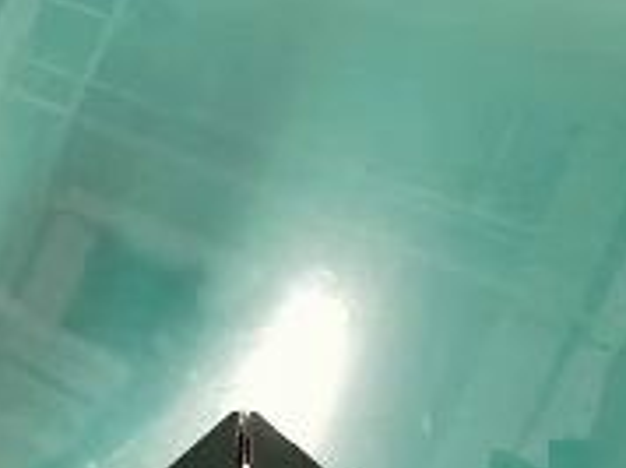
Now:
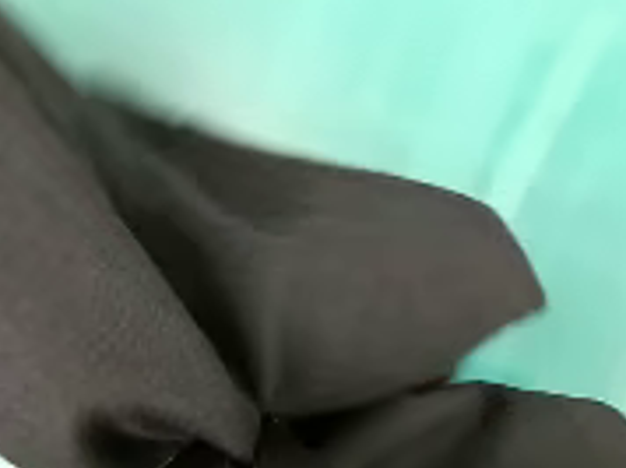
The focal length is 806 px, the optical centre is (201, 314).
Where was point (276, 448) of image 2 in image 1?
on the gripper
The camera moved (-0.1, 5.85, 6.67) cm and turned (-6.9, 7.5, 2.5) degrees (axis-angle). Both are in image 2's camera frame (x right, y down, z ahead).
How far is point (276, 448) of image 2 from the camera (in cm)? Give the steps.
Same point in image 1: it moves with the camera, so can't triangulate
Depth ≈ 14.5 cm
